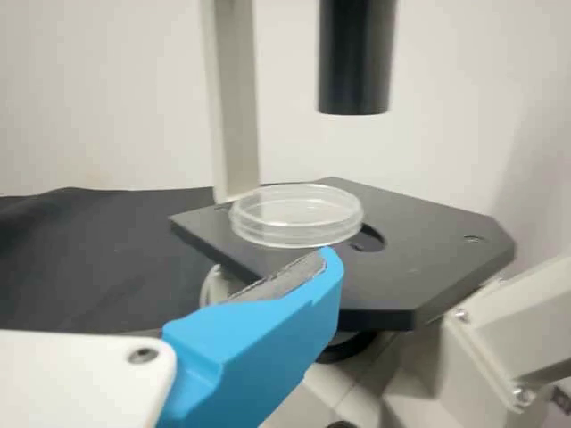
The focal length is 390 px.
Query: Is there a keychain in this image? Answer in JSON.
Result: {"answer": false}
